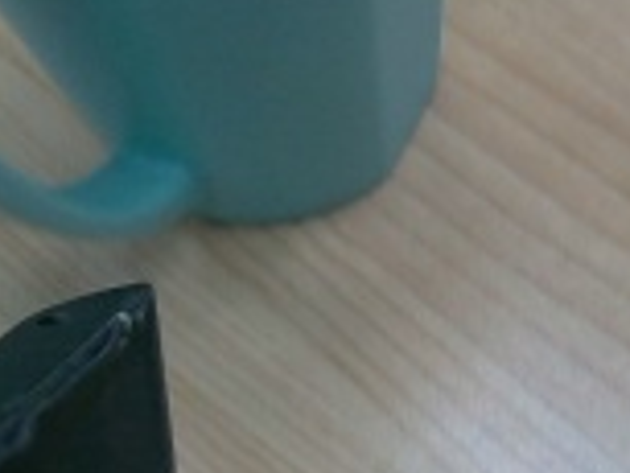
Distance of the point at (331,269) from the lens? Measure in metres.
0.176 metres
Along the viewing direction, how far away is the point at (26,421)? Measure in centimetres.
7.0 centimetres
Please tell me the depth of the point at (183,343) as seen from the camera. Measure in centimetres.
17.2 centimetres
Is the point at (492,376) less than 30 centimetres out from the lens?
yep
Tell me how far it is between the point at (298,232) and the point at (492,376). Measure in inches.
2.0 inches
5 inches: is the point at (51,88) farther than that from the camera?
yep
